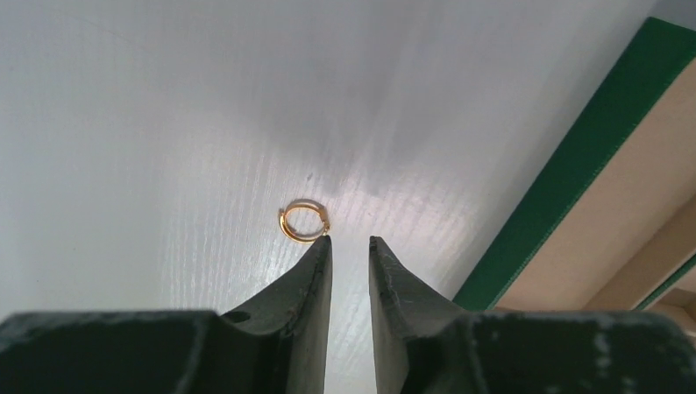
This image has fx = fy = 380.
Which one is more distant from the lens: the spot at pixel <278, 47> or the spot at pixel <243, 245>?
the spot at pixel <243, 245>
Compute the depth of the spot at pixel <529, 227> in camera coordinates.
6 inches
How far does the camera sit from the spot at pixel <364, 242>?
7 inches
